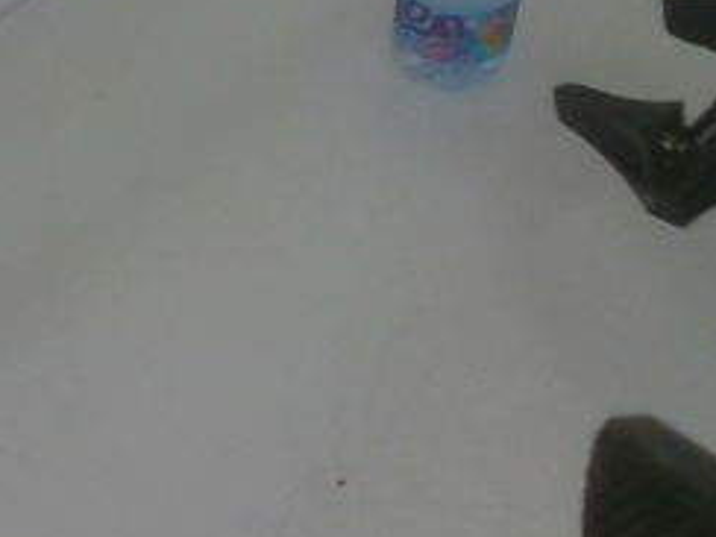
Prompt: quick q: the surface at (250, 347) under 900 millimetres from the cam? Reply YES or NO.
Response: YES

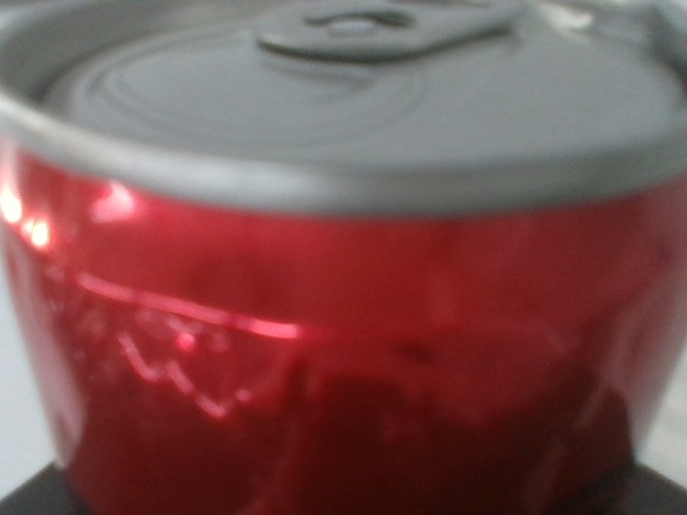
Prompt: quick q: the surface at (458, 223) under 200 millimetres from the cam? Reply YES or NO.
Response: NO

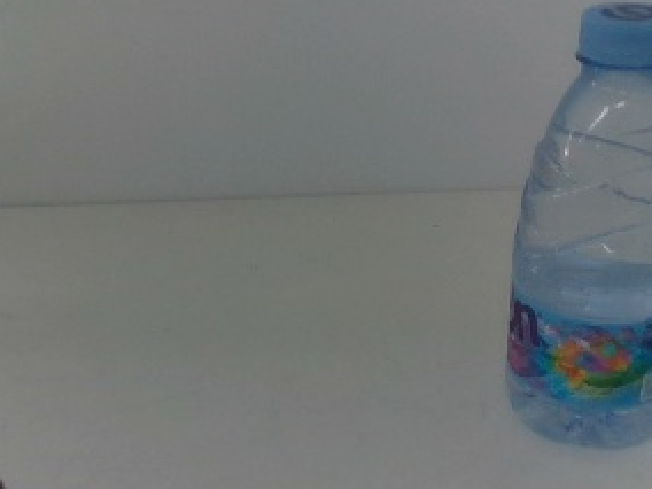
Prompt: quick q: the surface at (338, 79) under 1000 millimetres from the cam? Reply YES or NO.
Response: YES

